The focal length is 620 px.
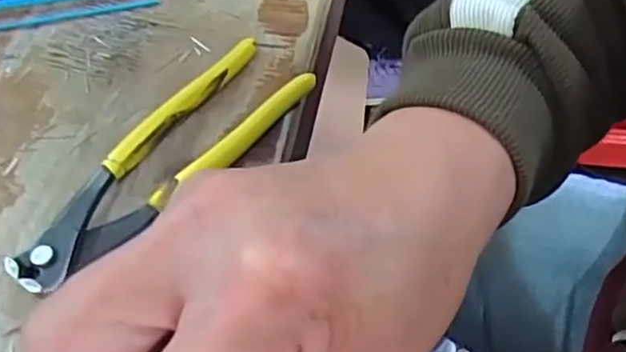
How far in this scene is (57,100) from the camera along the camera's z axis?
1.213 feet

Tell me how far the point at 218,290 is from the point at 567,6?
0.555ft

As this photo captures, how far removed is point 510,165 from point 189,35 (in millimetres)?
256

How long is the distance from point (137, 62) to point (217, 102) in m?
0.059

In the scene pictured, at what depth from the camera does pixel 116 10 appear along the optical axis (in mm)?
405

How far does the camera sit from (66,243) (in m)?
0.309

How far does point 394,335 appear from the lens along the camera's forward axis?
0.469ft

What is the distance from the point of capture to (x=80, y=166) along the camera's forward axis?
1.136 ft

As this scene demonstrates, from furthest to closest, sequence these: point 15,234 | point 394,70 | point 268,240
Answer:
point 394,70 → point 15,234 → point 268,240

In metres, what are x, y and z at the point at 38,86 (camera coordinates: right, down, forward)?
(-0.147, -0.050, 0.376)

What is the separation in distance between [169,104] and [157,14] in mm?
89

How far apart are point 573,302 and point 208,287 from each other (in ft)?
1.086

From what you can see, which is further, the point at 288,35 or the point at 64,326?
the point at 288,35

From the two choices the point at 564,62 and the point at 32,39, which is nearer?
the point at 564,62

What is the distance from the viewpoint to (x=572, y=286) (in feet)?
1.291

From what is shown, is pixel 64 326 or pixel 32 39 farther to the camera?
pixel 32 39

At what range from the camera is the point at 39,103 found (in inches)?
14.56

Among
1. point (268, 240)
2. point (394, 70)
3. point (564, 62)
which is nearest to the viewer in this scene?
point (268, 240)

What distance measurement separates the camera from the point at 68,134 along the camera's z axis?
357 mm

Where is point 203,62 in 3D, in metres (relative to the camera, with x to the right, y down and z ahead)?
(-0.061, -0.067, 0.379)

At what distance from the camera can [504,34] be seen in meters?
0.206

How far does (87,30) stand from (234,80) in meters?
0.103

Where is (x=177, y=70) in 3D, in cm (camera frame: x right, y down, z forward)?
(-7.6, -6.1, 38.0)
